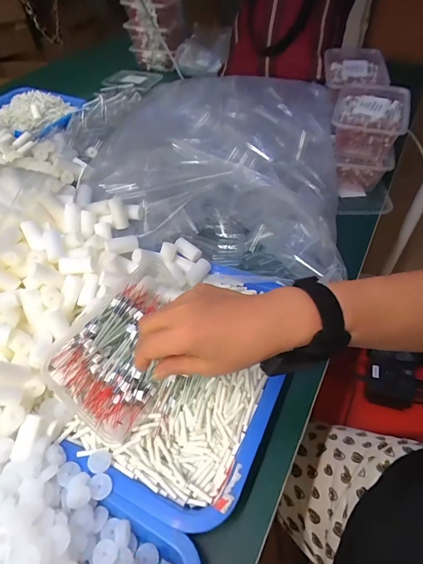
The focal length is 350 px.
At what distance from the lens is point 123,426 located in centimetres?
34.7

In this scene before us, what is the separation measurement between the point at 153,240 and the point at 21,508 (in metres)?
0.332

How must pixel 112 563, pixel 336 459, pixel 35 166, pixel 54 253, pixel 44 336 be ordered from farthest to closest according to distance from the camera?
pixel 35 166, pixel 336 459, pixel 54 253, pixel 44 336, pixel 112 563

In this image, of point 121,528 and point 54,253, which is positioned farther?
point 54,253

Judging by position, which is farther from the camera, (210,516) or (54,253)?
(54,253)

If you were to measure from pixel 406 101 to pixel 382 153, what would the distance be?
8.5 cm

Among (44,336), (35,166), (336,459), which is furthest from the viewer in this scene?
(35,166)

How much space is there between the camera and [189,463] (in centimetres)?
35.4

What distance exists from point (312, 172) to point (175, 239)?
0.775ft

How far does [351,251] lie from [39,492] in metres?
0.592

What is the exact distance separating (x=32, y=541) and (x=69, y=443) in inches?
3.72

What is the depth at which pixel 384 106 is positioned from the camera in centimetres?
59.4

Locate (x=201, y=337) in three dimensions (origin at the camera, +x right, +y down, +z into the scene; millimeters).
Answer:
(-8, 45, 284)

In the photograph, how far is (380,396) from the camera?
0.647 metres

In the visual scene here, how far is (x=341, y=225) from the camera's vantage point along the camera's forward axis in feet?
2.060

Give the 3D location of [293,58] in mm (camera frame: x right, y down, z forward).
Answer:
(177, -480, 749)

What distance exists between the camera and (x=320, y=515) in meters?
0.492

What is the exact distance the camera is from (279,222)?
0.505 meters

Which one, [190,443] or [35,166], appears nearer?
[190,443]

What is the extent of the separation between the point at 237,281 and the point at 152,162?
0.247 m

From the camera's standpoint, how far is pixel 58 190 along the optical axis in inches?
18.70

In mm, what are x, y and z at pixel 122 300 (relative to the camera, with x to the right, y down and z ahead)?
(-100, 21, 391)

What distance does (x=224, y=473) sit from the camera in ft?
1.107
